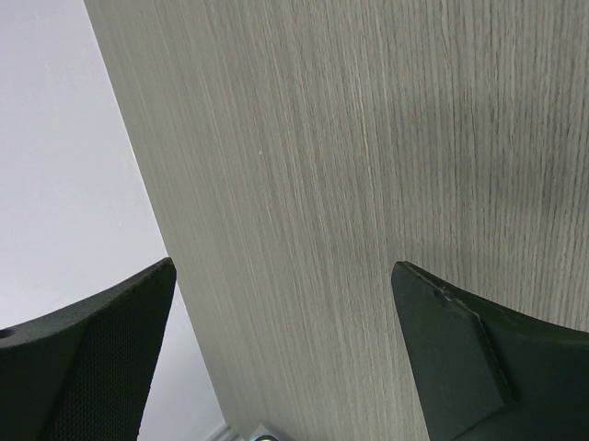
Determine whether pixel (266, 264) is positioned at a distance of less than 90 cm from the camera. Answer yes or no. Yes
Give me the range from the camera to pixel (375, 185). 23.1 cm
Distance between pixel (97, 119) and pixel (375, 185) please 38.4 cm
